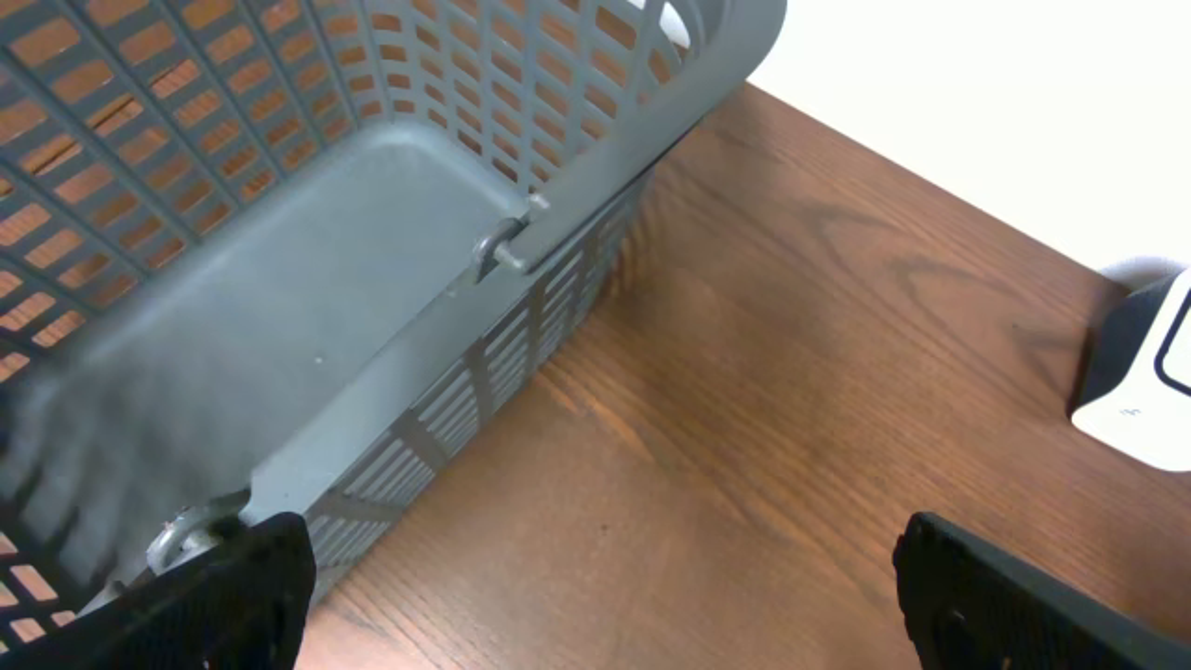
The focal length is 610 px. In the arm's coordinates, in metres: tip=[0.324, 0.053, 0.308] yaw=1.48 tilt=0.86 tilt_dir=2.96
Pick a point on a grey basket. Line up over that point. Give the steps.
Grey basket: pixel (361, 160)
Where the gripper would land: (540, 582)
Gap right in the image ≈ -0.153 m
Gap up in the image ≈ 0.296 m
Image right, in the arm's axes = (cos(yaw), sin(yaw)) = (cos(1.48), sin(1.48)) = (0.091, 0.996)
Image up, in the arm's axes = (-sin(yaw), cos(yaw)) = (-0.996, 0.091)
Move = gap right × image right + gap up × image up = -0.153 × (0.091, 0.996) + 0.296 × (-0.996, 0.091) = (-0.309, -0.125) m
Goal = tip + move = (0.324, 0.053) + (-0.309, -0.125) = (0.015, -0.072) m
Distance to move = √((-0.309)² + (-0.125)²) = 0.333 m
Lined up before moving (within 0.02 m)? 0.333 ≥ 0.02, so no
